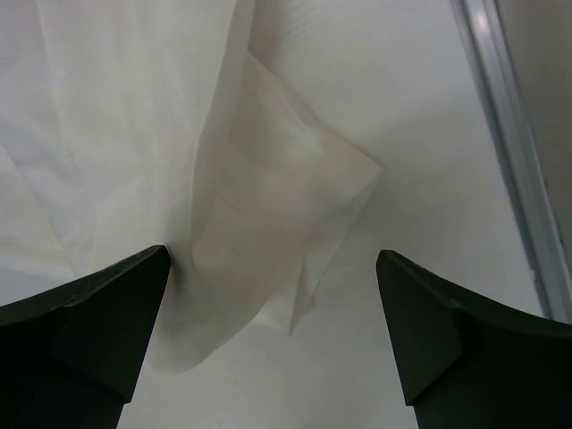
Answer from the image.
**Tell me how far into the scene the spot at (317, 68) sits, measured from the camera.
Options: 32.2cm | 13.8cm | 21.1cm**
21.1cm

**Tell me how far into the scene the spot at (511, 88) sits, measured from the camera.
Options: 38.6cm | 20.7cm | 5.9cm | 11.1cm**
20.7cm

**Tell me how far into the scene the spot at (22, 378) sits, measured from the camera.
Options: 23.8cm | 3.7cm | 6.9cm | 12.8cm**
6.9cm

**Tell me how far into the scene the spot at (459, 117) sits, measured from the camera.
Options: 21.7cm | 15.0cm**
21.7cm

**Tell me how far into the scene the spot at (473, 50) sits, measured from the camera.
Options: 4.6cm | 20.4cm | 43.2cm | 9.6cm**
20.4cm

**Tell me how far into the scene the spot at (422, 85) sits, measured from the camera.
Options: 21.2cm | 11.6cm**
21.2cm

